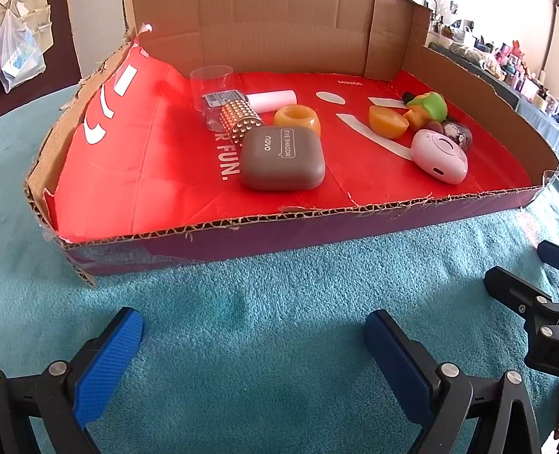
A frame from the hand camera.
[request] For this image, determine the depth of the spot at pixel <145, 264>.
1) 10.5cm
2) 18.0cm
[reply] 1
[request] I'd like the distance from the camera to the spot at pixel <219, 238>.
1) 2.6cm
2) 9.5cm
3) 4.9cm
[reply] 2
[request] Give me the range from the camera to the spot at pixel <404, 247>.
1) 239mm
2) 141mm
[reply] 2
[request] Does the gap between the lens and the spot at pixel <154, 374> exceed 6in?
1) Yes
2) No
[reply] 2
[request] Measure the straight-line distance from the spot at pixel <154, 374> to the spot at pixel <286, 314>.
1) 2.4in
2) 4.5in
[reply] 1
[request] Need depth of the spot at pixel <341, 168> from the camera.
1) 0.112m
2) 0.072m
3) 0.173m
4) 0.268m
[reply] 3
